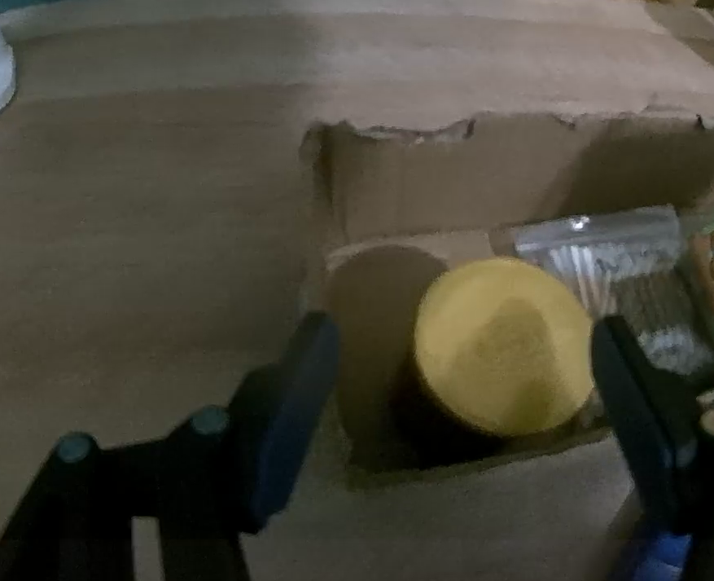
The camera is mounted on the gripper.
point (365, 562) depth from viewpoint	165 mm
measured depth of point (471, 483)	179 mm
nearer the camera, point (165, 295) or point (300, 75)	Point (165, 295)
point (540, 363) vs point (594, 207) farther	Point (594, 207)
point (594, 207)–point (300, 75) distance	204 mm
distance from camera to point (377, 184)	200 mm
